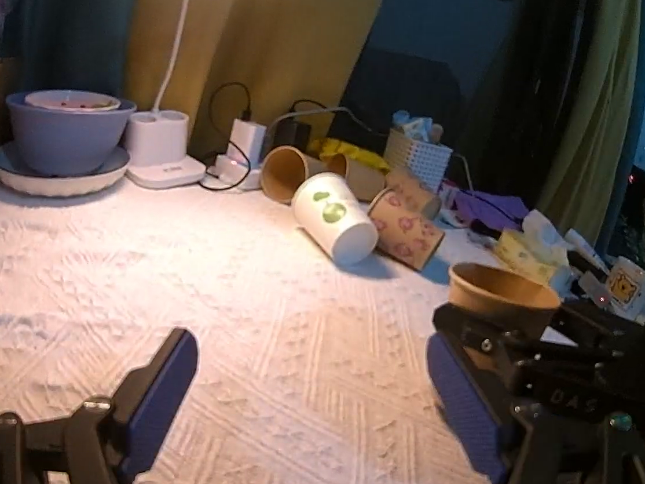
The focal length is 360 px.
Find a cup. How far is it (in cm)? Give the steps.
Pixel: (326, 209)
Opposite edges: (306, 179), (361, 260)
Size in pixels = sqrt((361 - 306)**2 + (260 - 179)**2) = 98 px
Physical size ~ 10.4 cm
Depth = focal length * physical size / size in pixels = 360 * 10.4 / 98 = 38.2 cm
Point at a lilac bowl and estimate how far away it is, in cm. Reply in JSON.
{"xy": [62, 144], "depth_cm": 28.5}
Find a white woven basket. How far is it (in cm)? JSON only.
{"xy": [425, 159], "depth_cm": 60.3}
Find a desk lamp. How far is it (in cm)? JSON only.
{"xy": [158, 135], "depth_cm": 40.8}
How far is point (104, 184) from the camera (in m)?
0.332
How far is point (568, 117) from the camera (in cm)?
94.3
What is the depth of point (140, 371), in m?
0.085
